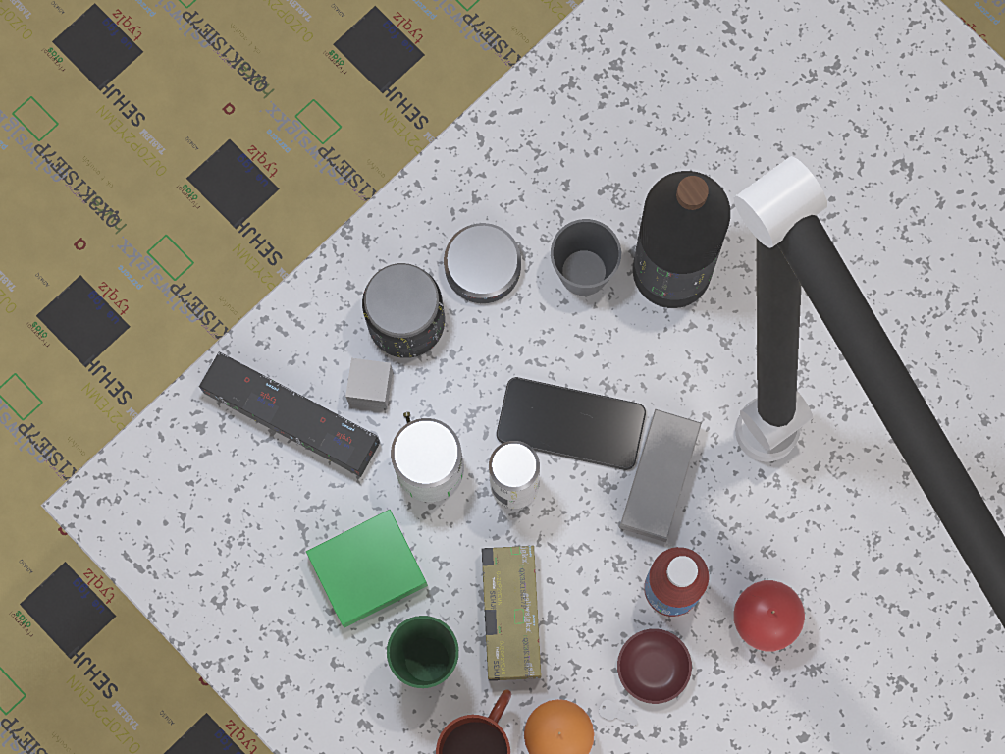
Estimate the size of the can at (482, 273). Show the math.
True span ≈ 8.8 cm
Opposite edges: (482, 223), (482, 302)
Span in pixels = 302 − 223 = 79 px
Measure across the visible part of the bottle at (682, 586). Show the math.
True span ≈ 5.9 cm
Opposite edges: (652, 565), (700, 598)
Span in pixels = √((700 − 652)² + (598 − 565)²) = 58 px
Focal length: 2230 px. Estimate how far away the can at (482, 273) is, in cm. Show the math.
Depth = focal length × true span / span in pixels = 2230 × 8.8 / 79 = 248.4 cm
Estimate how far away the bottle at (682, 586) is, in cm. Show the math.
Depth = focal length × true span / span in pixels = 2230 × 5.9 / 58 = 226.8 cm
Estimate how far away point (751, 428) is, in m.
2.34
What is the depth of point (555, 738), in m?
2.30
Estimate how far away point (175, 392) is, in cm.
244.9
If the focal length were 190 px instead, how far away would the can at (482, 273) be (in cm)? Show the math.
Depth = focal length × true span / span in pixels = 190 × 8.8 / 79 = 21.2 cm
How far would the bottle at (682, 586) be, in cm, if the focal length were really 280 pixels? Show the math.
Depth = focal length × true span / span in pixels = 280 × 5.9 / 58 = 28.5 cm
